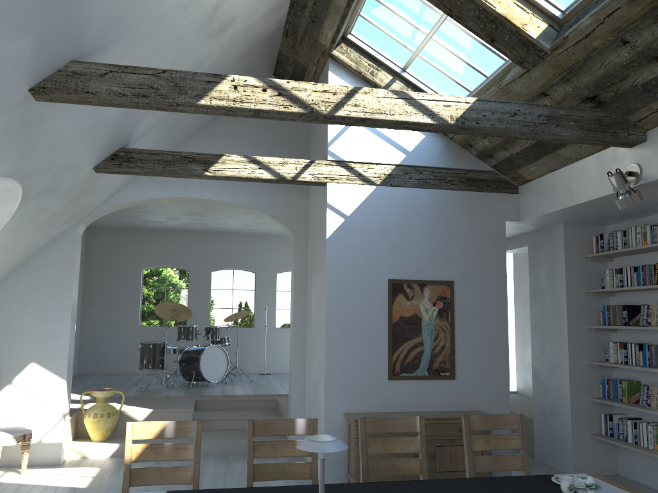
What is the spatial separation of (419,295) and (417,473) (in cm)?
250

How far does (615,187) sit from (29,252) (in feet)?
19.5

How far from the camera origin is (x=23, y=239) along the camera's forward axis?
5887 mm

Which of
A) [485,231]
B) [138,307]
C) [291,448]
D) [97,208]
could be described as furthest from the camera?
[138,307]

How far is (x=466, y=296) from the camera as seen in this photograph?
6178 millimetres

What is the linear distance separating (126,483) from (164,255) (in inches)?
346

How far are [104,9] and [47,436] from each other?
16.1 feet

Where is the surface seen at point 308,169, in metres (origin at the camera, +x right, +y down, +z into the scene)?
(-0.21, -0.82, 6.02)

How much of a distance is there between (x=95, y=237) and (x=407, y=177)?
7822mm

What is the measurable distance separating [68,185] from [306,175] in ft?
7.72

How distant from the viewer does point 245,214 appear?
9973 millimetres

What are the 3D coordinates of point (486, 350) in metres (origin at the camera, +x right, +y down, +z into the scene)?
(1.70, 1.13, 6.15)

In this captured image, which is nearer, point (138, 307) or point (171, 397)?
point (171, 397)

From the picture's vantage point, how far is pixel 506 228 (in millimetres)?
6896

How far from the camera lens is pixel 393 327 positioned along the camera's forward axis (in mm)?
5976

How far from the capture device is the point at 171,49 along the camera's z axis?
15.3 ft

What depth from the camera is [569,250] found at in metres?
6.48

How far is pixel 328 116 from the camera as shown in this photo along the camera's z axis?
407cm

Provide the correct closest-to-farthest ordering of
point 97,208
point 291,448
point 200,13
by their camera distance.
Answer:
point 291,448 < point 200,13 < point 97,208

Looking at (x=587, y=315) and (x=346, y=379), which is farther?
(x=587, y=315)

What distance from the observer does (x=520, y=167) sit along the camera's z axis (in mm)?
6091

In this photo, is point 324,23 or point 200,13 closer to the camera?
point 200,13

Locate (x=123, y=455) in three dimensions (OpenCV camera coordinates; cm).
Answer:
(-243, 247, 674)
